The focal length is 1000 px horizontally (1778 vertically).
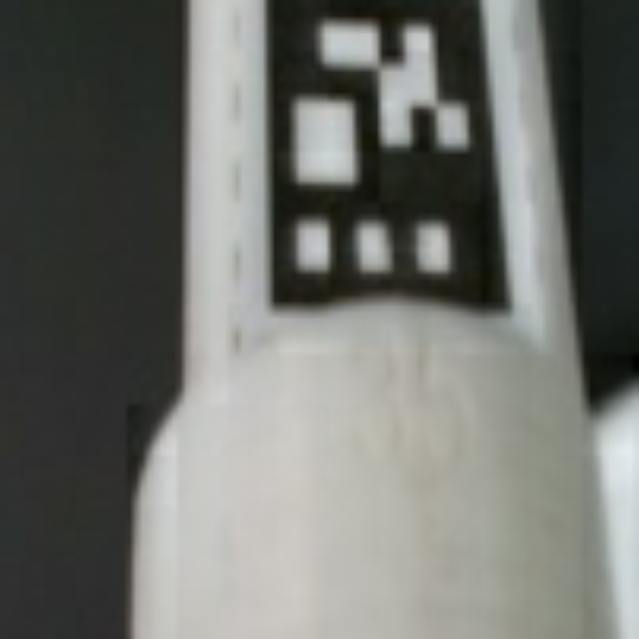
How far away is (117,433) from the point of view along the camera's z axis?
0.192 meters

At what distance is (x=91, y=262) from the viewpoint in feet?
0.637

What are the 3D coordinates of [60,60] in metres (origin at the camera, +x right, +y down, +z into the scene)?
(-0.050, -0.028, 0.198)

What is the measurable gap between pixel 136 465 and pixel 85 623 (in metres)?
0.019

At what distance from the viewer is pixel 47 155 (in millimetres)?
196

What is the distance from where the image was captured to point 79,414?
0.631 ft

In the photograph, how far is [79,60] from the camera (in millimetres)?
197

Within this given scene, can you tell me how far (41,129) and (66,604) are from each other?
52 mm

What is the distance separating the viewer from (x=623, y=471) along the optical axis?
180 mm

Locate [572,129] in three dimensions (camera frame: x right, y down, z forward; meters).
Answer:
(0.048, -0.020, 0.189)

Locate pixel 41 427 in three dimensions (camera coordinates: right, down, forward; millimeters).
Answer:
(-53, 12, 193)

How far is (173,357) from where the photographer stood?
0.192m

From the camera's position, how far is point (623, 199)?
188 millimetres

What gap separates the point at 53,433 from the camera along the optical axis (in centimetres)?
19.2
